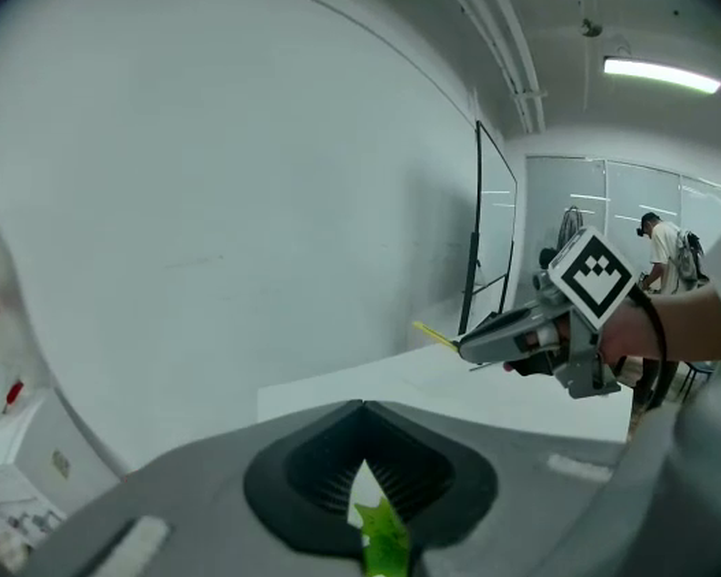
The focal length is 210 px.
distant one of the spot at (x=387, y=121), the spot at (x=437, y=297) = the spot at (x=437, y=297)
measured depth of the spot at (x=257, y=252) = 0.564m
range to the spot at (x=238, y=349) = 0.565m
the spot at (x=400, y=145) range from camera = 0.860m
closer to viewer the spot at (x=478, y=413) vs the spot at (x=242, y=264) = the spot at (x=478, y=413)
straight-line distance the spot at (x=437, y=297) to the spot at (x=387, y=121) = 1.057m
